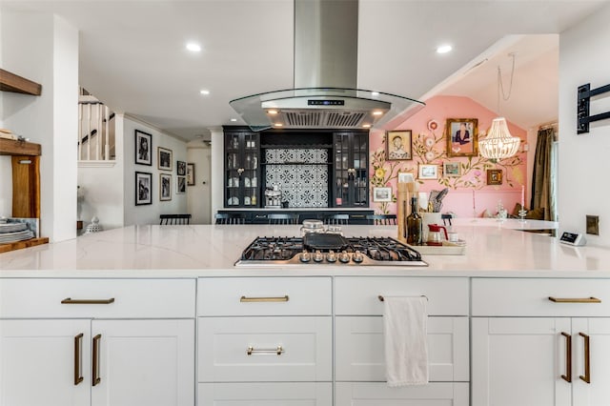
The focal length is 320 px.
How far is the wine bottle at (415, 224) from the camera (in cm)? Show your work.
Opposite edges: (414, 196), (414, 245)
Physical size ~ 24.4 cm
Apparent size = 245 - 196 = 49 px
Depth = focal length * physical size / apparent size = 320 * 24.4 / 49 = 159.3 cm
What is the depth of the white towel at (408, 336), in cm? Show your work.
Opposite edges: (405, 296), (406, 385)
Physical size ~ 31.7 cm
Apparent size = sqrt((406 - 405)**2 + (385 - 296)**2) = 89 px
Depth = focal length * physical size / apparent size = 320 * 31.7 / 89 = 114.0 cm
